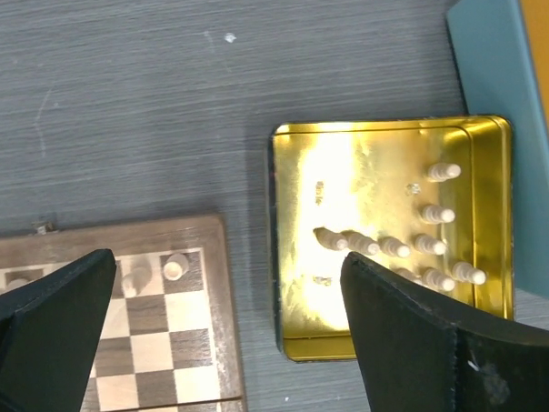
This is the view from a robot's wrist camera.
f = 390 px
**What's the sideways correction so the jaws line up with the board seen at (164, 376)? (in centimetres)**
4.9 cm to the left

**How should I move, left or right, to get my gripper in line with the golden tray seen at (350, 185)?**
Right

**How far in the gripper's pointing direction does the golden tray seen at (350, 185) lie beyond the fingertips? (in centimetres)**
14.3 cm

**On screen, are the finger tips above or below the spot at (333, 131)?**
Below

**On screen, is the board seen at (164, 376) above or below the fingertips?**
Below

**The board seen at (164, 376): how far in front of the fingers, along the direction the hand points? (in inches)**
0.6 in

